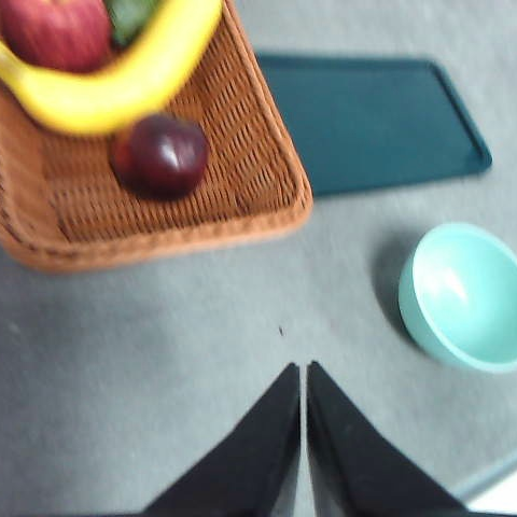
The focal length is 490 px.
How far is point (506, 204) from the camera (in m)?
0.529
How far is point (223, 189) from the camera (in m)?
0.386
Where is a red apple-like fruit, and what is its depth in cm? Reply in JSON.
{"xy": [54, 30], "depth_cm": 31.7}
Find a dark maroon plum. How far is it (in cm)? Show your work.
Position in the image: (161, 155)
Edge pixels: (119, 182), (204, 135)
Size in the image = √((204 - 119)² + (182 - 135)²) = 97 px
Real size ≈ 6.5 cm
Distance from the camera = focal length × real size / size in the image = 490 × 6.5 / 97 = 32.8 cm
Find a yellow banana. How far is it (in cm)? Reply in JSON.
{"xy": [113, 87], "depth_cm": 33.6}
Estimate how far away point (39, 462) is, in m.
0.273
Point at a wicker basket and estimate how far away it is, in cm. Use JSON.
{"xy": [263, 139], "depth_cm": 36.8}
